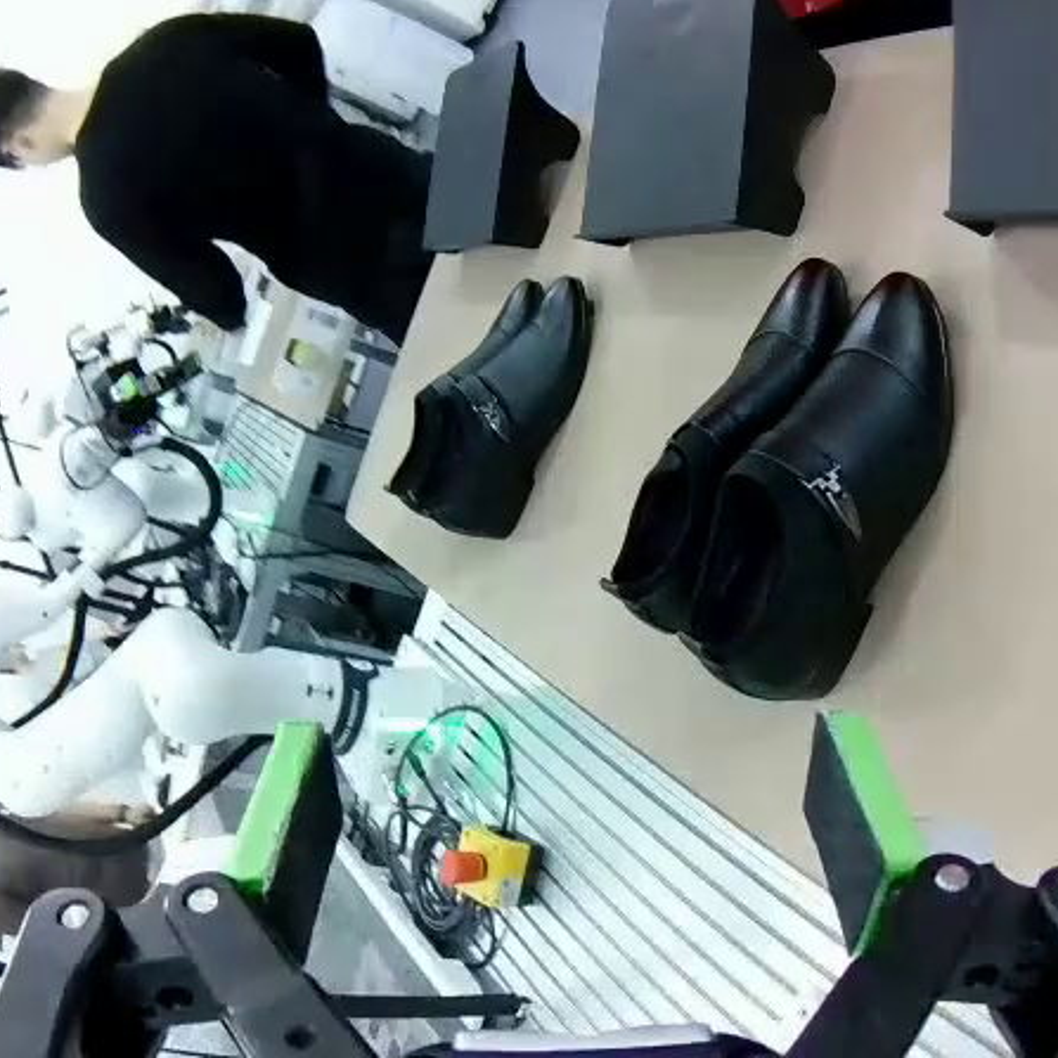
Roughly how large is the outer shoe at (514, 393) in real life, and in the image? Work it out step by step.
True size ≈ 27.2 cm
Edges: (450, 529), (570, 277)
Size in the image = √((570 - 450)² + (529 - 277)²) = 279 px
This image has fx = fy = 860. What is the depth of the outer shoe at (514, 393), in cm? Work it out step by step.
Distance from the camera = focal length × true size / size in the image = 860 × 27.2 / 279 = 83.8 cm
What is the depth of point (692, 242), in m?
0.728
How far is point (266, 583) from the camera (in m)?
2.043
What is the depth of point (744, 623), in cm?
46.2
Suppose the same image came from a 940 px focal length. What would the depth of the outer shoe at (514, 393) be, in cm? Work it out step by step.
Distance from the camera = focal length × true size / size in the image = 940 × 27.2 / 279 = 91.6 cm
